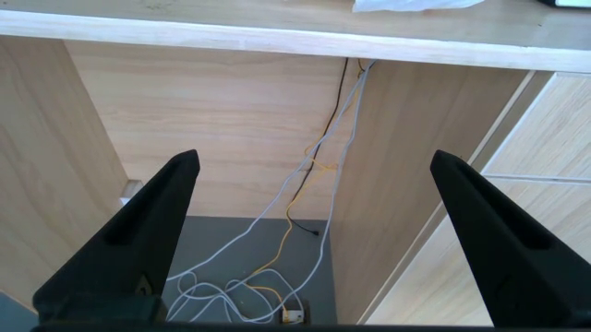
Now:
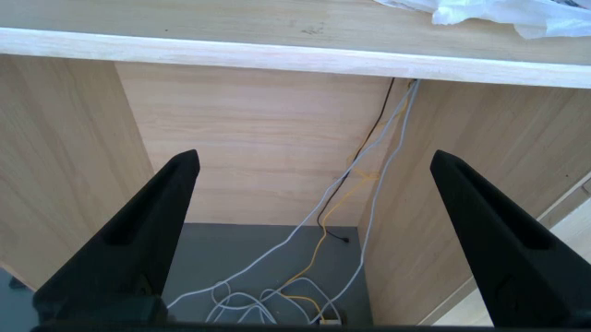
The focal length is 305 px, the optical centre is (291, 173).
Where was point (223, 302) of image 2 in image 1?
[187, 292]
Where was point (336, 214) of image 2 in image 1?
[301, 207]
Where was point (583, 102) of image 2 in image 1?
[472, 84]
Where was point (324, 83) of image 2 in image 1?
[276, 74]
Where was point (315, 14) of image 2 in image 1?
out of view
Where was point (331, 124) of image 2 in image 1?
[289, 116]
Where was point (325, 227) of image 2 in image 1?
[291, 220]
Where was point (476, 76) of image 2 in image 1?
[314, 49]
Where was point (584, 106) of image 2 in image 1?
[473, 88]
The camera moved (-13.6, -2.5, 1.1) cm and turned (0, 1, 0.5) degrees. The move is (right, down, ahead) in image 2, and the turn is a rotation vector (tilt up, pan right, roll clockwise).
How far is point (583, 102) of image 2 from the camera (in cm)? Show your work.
Same point in image 1: (472, 84)
Lens distortion: small
With the camera's turn undone = (472, 84) rotated by (0, -1, -0.5) degrees = (464, 83)
Parallax in x = 464 - 583 = -119 px
Pixels from centre = 464 - 291 = 173 px
Depth = (focal length * move right - pixels from centre * move ahead) / parallax = (305 * (-13.6) - 173 * 1.1) / (-119) = (-4148 - 190.3) / (-119) = -4338.3 / (-119) = 36.5 cm
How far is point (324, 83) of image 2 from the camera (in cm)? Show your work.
Same point in image 1: (276, 74)
Lens distortion: small
With the camera's turn undone = (276, 74) rotated by (0, -1, -0.5) degrees = (270, 74)
Parallax in x = 270 - 324 = -54 px
Pixels from centre = 270 - 291 = -21 px
Depth = (focal length * move right - pixels from centre * move ahead) / parallax = (305 * (-13.6) - (-21) * 1.1) / (-54) = (-4148 - (-23.1)) / (-54) = -4124.9 / (-54) = 76.4 cm
